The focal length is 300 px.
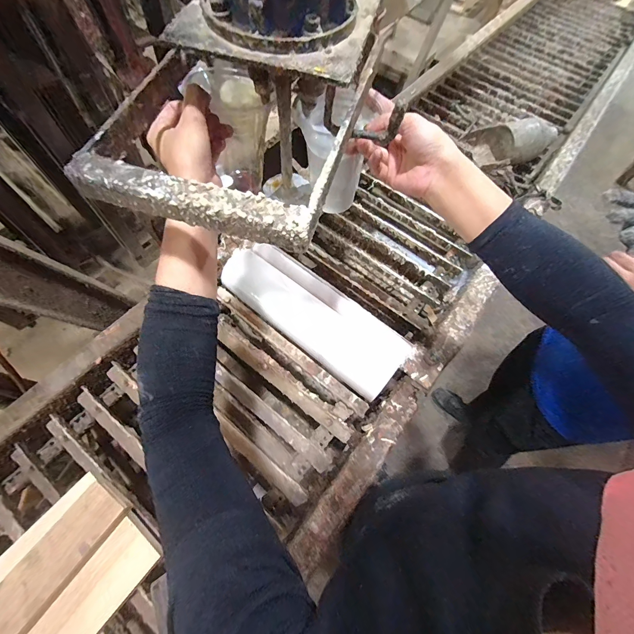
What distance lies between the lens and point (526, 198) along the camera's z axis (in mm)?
889

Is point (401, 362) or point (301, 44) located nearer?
point (301, 44)

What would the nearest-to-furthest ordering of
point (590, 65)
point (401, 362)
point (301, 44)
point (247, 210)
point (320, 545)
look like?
point (247, 210) → point (301, 44) → point (320, 545) → point (401, 362) → point (590, 65)

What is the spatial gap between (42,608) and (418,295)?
821 millimetres

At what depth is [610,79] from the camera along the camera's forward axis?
1250mm

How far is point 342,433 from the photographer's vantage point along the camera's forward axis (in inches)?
22.67

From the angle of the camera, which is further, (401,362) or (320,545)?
(401,362)

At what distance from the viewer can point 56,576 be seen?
42.1 centimetres

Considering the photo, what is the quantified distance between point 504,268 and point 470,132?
2.599ft

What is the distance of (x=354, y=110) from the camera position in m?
0.270

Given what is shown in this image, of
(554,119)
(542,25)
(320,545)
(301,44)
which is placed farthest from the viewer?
(542,25)

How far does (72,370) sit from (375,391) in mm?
610

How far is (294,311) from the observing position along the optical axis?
2.305 feet

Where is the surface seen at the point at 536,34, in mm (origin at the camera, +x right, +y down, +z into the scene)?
(1028, -1325, 1407)

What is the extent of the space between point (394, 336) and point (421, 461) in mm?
1045

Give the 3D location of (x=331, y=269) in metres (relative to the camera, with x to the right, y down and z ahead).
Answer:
(0.037, -0.117, 0.739)

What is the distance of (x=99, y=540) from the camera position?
44.5cm

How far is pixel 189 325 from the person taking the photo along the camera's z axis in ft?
0.942

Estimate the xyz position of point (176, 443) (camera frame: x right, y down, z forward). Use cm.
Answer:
(-11.8, 10.6, 25.2)

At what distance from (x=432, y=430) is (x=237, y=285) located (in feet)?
4.139

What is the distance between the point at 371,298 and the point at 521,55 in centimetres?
145.8

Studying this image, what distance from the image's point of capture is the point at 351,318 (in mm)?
695

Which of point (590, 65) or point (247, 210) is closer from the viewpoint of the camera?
point (247, 210)
